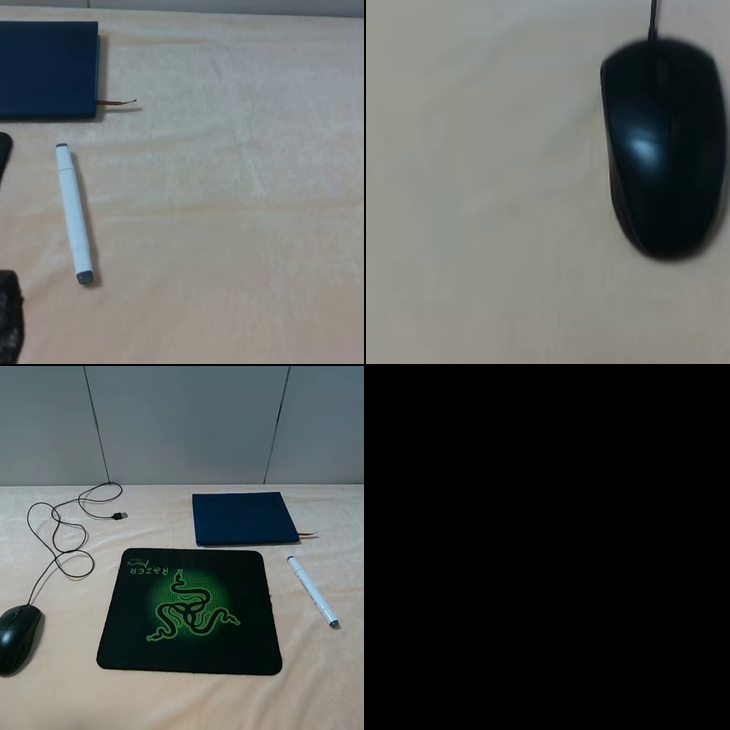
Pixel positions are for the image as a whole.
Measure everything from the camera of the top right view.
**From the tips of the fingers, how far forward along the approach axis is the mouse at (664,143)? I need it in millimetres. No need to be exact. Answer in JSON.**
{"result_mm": 200}

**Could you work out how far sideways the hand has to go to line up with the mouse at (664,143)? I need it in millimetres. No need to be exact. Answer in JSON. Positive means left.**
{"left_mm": -59}

